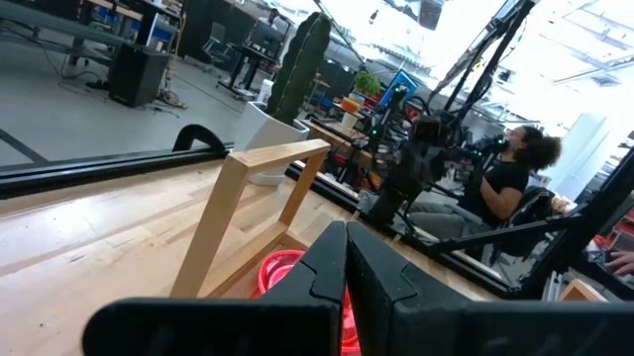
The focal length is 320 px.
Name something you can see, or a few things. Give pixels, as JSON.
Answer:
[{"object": "person", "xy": [505, 178]}]

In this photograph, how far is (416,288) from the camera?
0.204 ft

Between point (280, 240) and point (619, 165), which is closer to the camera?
point (280, 240)

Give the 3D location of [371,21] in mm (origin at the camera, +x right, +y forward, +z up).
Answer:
(766, 4648, 2323)

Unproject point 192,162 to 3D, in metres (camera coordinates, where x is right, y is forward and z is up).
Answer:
(-0.243, 0.614, 0.034)

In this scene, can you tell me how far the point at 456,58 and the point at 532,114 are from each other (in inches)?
52.42

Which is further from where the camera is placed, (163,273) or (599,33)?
(599,33)

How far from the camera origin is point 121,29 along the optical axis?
12.057 feet

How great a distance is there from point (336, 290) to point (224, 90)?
236.45 inches

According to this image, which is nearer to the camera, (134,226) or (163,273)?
(163,273)

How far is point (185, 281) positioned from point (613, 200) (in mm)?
798

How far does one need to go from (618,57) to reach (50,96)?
6406 mm

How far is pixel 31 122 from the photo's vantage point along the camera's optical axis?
2318mm

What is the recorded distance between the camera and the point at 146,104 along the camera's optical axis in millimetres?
3833

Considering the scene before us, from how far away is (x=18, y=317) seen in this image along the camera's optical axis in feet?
0.757

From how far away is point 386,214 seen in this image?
0.753 m

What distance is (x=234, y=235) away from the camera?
46.1 cm

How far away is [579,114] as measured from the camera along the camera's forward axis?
4299 millimetres
